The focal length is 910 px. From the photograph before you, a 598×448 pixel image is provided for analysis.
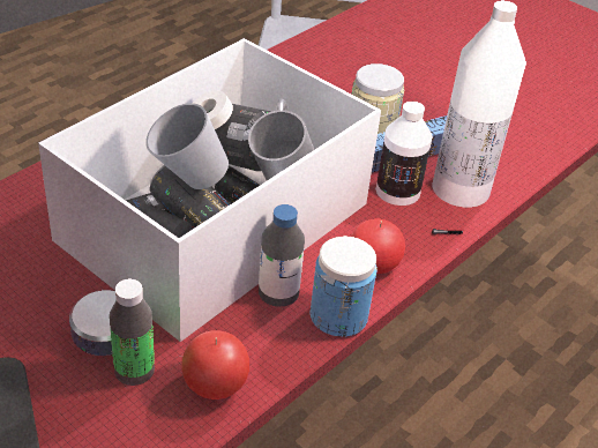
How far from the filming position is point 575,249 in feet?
8.88

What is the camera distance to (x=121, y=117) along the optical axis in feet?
4.04

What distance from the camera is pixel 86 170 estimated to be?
122.9cm

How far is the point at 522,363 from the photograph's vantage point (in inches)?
93.18

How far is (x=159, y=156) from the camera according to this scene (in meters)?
1.14

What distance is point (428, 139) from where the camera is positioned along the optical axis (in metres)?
1.31

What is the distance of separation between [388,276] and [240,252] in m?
0.23

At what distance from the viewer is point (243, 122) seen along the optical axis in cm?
126.4

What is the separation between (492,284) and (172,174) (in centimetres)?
154.3

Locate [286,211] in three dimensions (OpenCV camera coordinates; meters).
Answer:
(-0.015, -0.015, 1.122)

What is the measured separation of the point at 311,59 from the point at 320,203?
0.49 meters

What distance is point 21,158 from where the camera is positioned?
2834 mm

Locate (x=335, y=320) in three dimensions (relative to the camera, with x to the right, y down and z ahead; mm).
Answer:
(45, 120, 1138)

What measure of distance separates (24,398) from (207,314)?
9.67 inches

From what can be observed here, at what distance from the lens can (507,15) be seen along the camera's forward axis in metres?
1.19

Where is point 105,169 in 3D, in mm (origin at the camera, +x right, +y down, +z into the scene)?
(-271, -77, 1260)

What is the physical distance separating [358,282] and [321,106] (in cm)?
32.6
